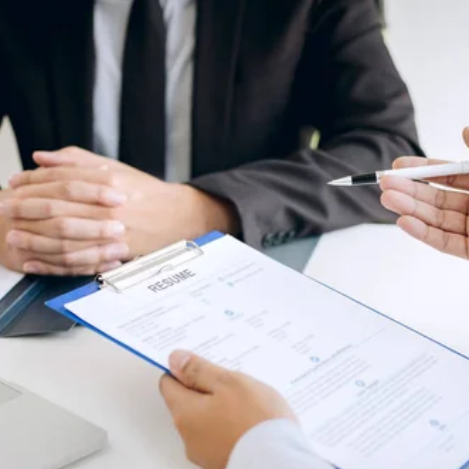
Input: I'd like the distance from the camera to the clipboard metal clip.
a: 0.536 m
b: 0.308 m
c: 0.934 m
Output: c
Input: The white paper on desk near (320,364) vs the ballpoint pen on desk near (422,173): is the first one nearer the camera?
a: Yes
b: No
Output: a
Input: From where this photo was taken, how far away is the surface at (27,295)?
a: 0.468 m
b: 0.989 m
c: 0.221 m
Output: b
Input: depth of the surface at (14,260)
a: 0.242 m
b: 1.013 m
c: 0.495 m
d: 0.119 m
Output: b
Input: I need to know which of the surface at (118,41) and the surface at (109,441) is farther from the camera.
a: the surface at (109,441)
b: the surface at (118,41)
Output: b
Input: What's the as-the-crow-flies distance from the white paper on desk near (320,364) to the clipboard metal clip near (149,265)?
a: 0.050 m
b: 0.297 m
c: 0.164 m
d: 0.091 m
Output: c
